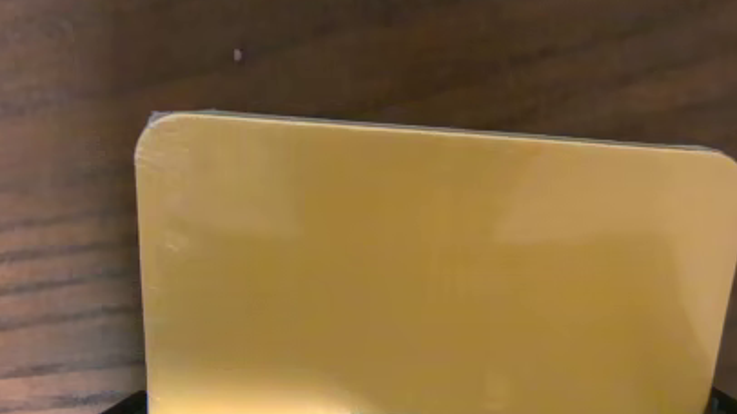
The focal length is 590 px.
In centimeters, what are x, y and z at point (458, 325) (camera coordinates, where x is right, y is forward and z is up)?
(1.2, 7.8, -1.6)

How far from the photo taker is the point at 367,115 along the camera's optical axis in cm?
8.6

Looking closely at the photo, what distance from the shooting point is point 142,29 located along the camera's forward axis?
86 mm

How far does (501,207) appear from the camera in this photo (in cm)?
7.4

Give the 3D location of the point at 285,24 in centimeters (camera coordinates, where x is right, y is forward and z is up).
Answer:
(-1.1, 8.4, 2.5)

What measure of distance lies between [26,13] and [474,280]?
7.3cm

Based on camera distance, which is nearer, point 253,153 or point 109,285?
point 253,153

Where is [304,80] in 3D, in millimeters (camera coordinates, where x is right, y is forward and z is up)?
(-9, 86, 18)

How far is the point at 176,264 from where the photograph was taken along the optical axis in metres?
0.080

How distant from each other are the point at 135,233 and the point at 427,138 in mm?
49

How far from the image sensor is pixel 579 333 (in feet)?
0.250

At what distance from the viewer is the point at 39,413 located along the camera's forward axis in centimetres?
10.2

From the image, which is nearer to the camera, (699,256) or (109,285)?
(699,256)

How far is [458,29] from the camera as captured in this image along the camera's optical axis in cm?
8.2

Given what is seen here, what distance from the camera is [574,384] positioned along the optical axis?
78 millimetres

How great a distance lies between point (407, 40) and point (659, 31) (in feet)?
0.115

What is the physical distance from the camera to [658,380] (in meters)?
0.077

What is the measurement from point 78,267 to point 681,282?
0.089 metres

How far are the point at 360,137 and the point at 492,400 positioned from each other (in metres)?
0.040

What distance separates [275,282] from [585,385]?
0.044 meters
